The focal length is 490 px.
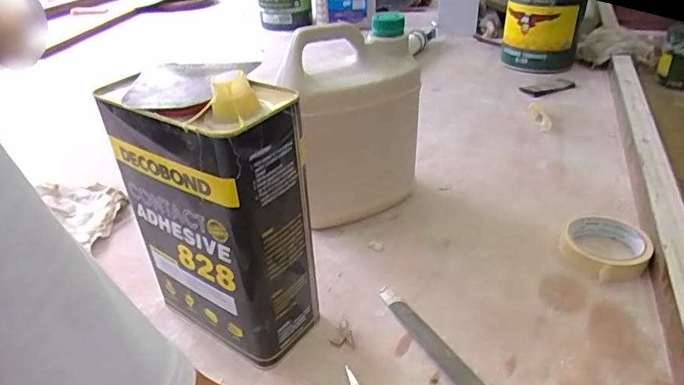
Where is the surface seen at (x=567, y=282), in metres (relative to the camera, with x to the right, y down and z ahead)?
(0.246, 0.099, 0.537)

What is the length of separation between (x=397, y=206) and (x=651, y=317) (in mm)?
318

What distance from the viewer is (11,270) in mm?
206

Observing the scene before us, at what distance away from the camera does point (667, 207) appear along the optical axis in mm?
599

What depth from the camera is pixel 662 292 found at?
0.518 m

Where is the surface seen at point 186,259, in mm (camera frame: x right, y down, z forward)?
(-141, 61, 441)

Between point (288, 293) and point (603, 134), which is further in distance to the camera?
point (603, 134)

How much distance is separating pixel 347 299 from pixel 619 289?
29.7 centimetres

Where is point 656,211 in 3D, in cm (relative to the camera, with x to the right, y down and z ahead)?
(37.0, 2.2, 57.7)

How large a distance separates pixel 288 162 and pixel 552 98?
0.860 meters

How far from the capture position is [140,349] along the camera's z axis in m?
0.252

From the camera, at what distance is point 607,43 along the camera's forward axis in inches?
49.21

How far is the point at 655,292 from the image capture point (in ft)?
1.725

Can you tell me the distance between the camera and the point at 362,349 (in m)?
0.476

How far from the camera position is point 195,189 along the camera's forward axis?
0.377m

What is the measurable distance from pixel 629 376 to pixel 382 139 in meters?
0.353

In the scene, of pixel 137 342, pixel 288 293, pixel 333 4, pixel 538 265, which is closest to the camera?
pixel 137 342

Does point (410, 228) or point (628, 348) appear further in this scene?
point (410, 228)

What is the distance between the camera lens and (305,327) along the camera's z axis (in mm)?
480

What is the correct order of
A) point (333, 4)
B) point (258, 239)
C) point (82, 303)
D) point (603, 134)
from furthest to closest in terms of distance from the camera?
point (333, 4), point (603, 134), point (258, 239), point (82, 303)

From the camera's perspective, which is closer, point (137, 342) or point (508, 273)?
point (137, 342)

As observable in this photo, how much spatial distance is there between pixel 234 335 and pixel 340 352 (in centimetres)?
10.2

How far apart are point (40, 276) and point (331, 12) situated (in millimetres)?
1348
